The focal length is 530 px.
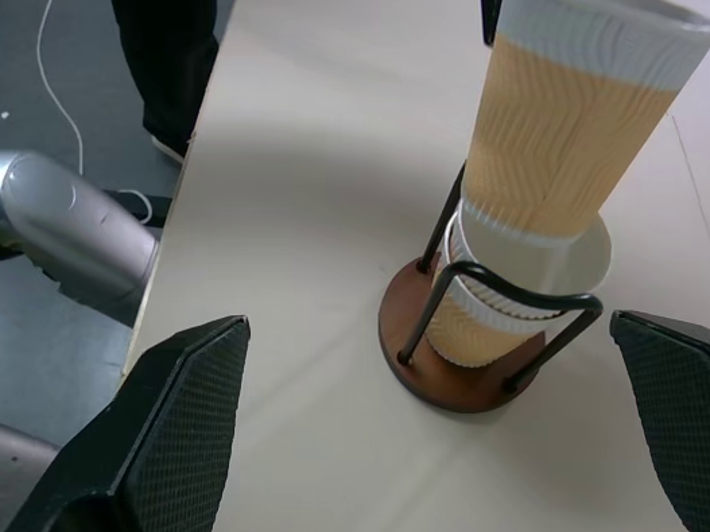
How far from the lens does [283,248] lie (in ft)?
1.133

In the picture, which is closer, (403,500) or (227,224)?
(403,500)

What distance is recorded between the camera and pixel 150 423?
65mm

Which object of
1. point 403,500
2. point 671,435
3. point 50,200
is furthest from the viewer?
point 50,200

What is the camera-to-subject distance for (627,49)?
0.149m

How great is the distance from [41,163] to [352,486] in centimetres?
39.3

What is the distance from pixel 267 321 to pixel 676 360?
0.856 ft

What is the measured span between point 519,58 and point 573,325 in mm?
125

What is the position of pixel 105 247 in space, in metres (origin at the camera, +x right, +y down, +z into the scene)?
(-0.229, -0.017, 0.495)

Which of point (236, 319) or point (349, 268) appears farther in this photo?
point (349, 268)

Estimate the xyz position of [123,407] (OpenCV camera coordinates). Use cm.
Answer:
(-3.0, 1.8, 6.9)

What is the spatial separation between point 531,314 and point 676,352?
0.151 m

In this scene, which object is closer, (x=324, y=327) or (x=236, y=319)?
(x=236, y=319)

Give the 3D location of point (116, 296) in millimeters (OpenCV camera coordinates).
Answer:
(-230, 30, 521)

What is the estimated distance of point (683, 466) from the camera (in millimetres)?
78

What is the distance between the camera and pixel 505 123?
185 mm

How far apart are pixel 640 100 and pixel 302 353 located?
0.720 feet

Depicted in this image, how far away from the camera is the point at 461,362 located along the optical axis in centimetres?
30.5

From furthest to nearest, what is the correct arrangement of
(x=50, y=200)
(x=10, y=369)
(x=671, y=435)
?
(x=10, y=369) > (x=50, y=200) > (x=671, y=435)

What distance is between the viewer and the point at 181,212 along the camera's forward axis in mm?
348

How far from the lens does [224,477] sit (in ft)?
0.286

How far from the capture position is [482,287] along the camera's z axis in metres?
0.226

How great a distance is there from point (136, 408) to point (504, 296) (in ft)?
0.584
